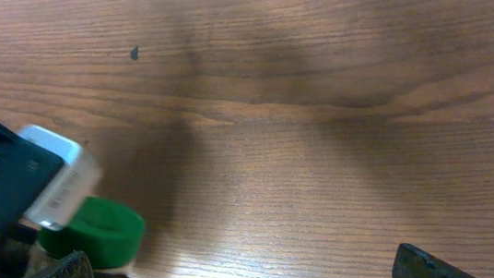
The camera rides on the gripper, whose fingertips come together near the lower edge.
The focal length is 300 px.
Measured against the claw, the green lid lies left.
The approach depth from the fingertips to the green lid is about 8.9 cm.
